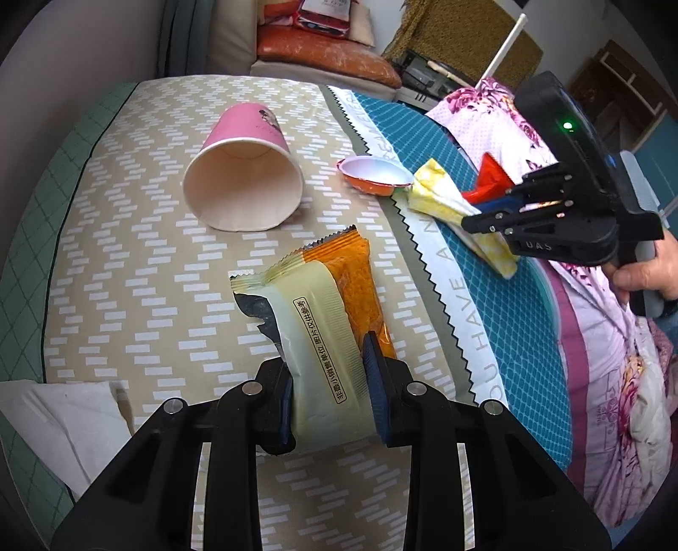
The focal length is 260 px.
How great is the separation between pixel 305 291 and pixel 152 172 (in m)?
0.175

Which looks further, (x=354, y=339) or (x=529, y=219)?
(x=529, y=219)

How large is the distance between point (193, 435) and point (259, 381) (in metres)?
0.033

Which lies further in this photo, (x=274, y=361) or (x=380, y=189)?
(x=380, y=189)

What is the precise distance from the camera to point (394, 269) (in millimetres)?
200

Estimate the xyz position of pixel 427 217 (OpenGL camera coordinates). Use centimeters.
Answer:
(9.9, 6.0, -24.9)

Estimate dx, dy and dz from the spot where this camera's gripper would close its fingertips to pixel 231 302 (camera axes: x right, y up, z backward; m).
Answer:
(-0.059, 0.019, -0.016)

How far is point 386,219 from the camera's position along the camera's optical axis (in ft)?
0.737

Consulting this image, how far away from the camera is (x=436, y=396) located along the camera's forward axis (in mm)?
74

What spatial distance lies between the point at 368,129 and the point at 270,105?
5.06 inches

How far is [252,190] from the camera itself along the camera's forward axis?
0.180 meters

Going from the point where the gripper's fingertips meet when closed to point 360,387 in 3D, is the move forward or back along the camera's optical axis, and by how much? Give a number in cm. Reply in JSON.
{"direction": "back", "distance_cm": 2.6}

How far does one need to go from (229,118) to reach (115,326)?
0.494 ft

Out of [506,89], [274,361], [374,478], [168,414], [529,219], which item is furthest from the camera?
[506,89]

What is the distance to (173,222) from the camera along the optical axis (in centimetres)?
15.6

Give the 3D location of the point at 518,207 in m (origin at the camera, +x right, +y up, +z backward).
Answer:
(0.163, 0.059, -0.178)

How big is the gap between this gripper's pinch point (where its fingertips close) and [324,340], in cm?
2.9

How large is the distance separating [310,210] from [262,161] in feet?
0.196

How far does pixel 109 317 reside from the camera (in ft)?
0.371

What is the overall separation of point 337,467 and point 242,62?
1098 millimetres

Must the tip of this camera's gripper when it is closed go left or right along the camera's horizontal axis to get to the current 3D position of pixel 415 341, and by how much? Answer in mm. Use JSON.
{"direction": "right", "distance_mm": 60}

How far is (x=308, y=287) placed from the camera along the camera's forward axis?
0.114 metres

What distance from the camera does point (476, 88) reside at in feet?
2.252

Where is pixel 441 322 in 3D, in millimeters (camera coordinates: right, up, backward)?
(87, -37, -191)

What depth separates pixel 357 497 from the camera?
0.367 feet

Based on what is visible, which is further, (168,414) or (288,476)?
(288,476)

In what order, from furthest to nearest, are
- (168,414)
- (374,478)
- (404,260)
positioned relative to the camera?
(404,260), (374,478), (168,414)
